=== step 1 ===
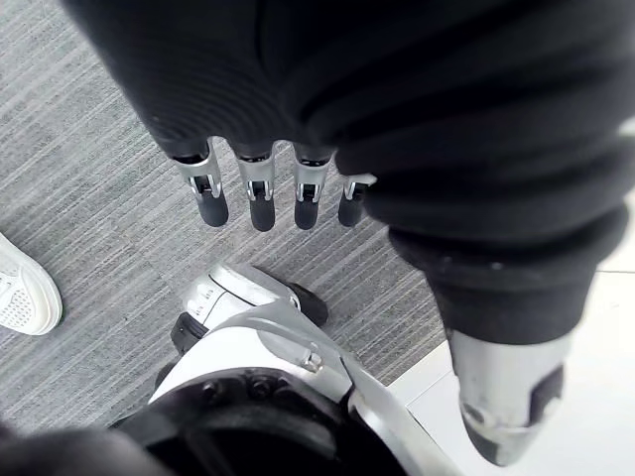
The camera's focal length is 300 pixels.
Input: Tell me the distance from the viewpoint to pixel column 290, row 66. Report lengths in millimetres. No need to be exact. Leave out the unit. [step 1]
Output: 58
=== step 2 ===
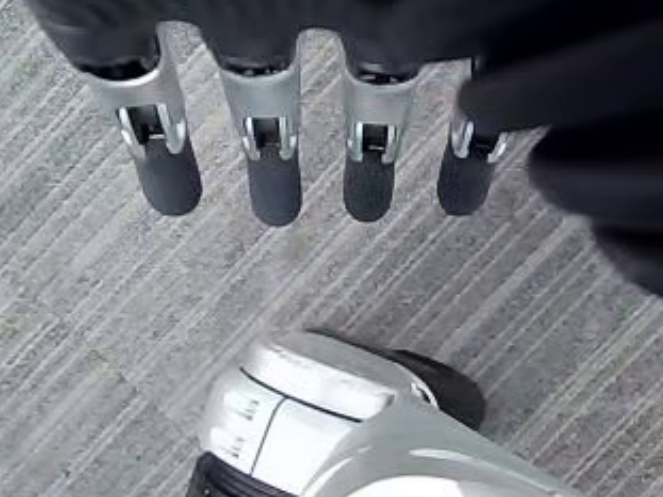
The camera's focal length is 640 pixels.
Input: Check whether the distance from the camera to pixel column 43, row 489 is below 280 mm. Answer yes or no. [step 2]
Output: no
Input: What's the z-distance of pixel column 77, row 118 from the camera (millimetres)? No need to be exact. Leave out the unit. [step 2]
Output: 529
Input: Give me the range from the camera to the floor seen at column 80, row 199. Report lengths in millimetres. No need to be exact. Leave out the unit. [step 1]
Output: 488
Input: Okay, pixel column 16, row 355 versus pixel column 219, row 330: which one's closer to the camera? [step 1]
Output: pixel column 219, row 330
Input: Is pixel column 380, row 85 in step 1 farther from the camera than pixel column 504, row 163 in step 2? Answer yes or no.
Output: no
